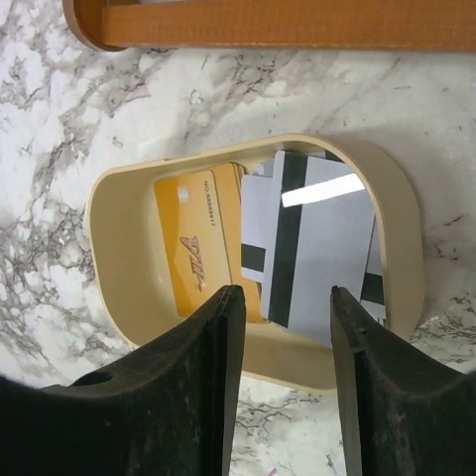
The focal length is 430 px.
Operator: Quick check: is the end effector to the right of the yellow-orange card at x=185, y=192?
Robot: Yes
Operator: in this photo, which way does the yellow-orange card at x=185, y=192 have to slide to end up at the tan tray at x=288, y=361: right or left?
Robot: Right
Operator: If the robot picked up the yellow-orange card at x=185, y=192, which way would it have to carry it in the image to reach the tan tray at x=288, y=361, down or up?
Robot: Down
